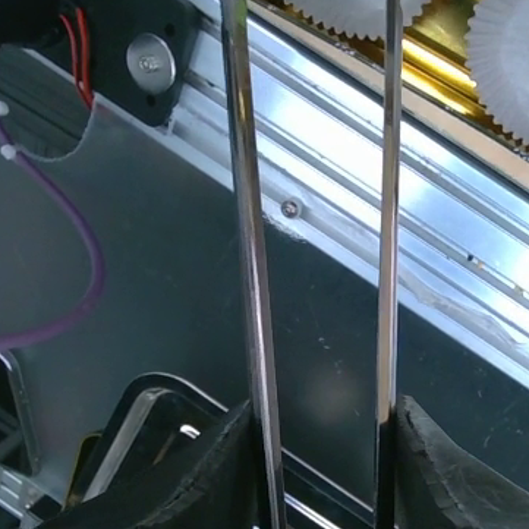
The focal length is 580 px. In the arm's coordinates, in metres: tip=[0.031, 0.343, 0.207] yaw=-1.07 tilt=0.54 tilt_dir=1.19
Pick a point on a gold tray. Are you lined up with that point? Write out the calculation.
Gold tray: at (434, 46)
Where the gripper would land: (461, 224)
Offset right in the image ≈ -0.013 m
Offset up in the image ≈ 0.083 m
Image right, in the arm's axes = (cos(yaw), sin(yaw)) = (cos(-1.07), sin(-1.07)) = (0.480, -0.877)
Image up, in the arm's axes = (-sin(yaw), cos(yaw)) = (0.877, 0.480)
Move = offset right * image right + offset up * image up = -0.013 * (0.480, -0.877) + 0.083 * (0.877, 0.480) = (0.067, 0.051) m
Target = tip + move = (0.031, 0.343) + (0.067, 0.051) = (0.098, 0.394) m
Distance to move = sqrt(0.067^2 + 0.051^2) = 0.084 m
Lined up (within 0.02 m)? 0.084 >= 0.02, so no
